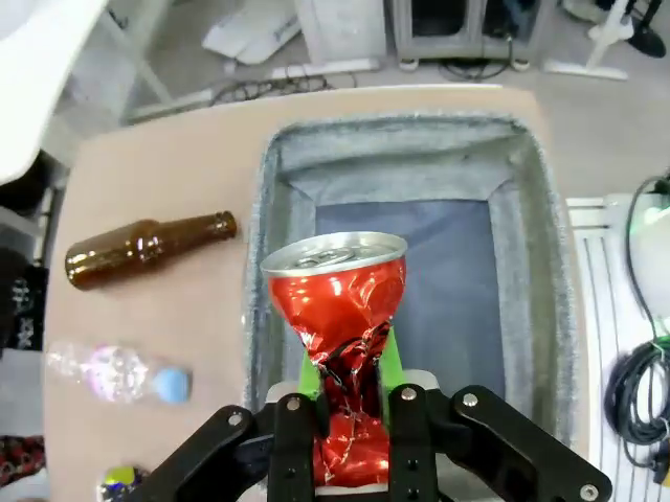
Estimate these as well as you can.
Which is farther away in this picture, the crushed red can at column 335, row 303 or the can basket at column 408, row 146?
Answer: can basket
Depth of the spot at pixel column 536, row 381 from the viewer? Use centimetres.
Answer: 27
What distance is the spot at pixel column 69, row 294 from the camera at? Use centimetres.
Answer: 37
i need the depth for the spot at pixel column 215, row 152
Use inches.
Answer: 15
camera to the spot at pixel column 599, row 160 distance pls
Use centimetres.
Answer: 119
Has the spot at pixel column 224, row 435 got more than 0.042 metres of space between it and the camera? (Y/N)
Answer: Y
